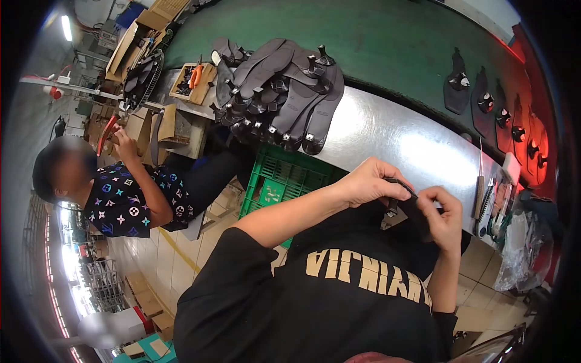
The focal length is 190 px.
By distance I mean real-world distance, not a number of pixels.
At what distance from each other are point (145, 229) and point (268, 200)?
486 mm

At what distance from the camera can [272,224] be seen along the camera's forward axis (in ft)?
1.02

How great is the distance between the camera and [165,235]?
2138 millimetres

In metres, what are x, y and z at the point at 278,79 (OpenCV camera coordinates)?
(-0.022, -0.260, 0.417)

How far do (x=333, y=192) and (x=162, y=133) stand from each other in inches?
28.86

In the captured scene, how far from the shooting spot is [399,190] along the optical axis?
0.774 ft

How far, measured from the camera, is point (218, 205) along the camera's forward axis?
5.054 feet

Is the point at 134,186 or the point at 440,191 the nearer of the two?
the point at 440,191

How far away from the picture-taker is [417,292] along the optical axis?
0.18 m

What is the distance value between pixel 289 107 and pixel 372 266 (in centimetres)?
36.7

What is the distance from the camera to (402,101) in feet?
1.15

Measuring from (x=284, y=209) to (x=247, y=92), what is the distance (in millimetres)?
296

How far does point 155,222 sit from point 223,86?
529mm

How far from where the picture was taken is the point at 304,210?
0.974 ft

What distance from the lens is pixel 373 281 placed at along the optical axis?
20.5cm

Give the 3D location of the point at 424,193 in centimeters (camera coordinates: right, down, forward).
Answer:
(22.0, 1.8, 23.8)

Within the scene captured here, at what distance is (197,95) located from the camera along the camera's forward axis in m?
0.55

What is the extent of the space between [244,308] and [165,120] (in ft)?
2.57

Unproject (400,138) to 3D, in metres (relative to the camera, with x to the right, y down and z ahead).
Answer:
(0.251, -0.095, 0.347)
